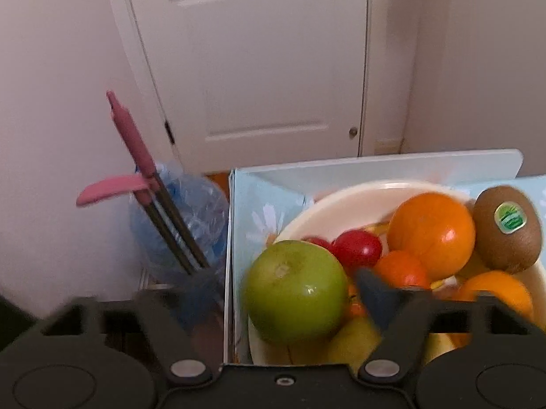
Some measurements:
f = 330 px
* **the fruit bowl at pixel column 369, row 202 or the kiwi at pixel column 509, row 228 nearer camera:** The kiwi
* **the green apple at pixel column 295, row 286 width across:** 52 mm
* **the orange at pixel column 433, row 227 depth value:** 188 mm
